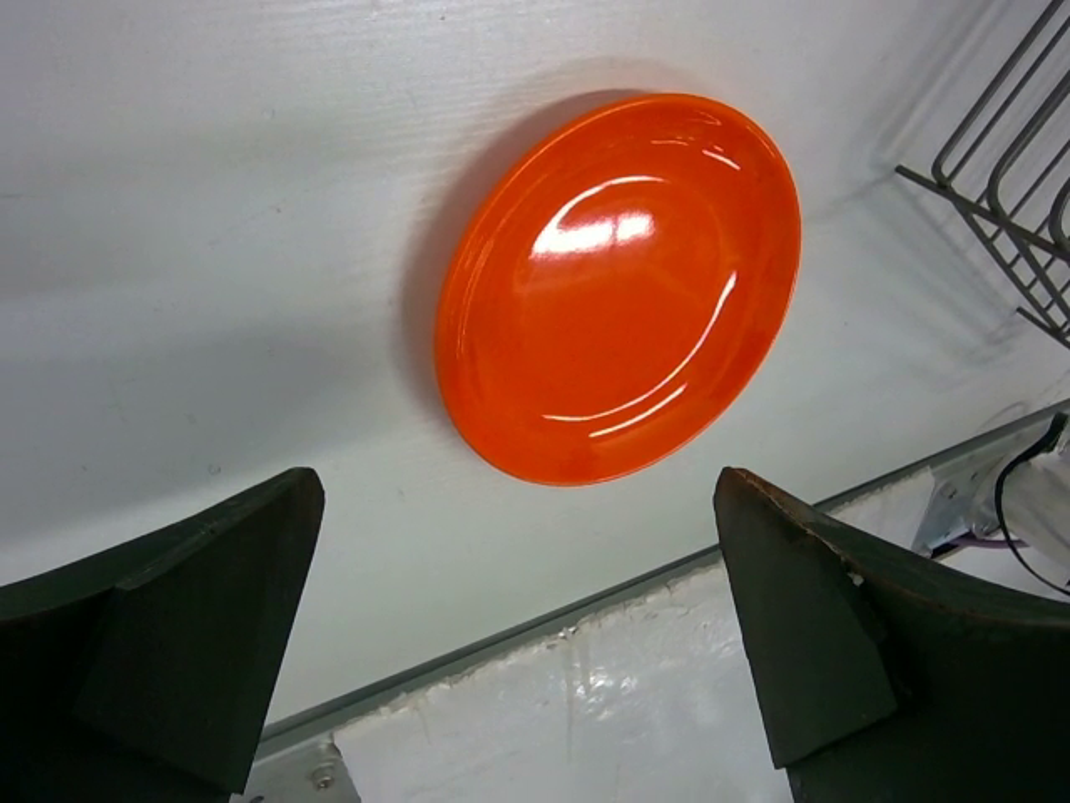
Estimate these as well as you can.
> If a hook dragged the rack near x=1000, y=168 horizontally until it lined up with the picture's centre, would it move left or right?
Left.
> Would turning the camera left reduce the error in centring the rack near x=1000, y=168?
No.
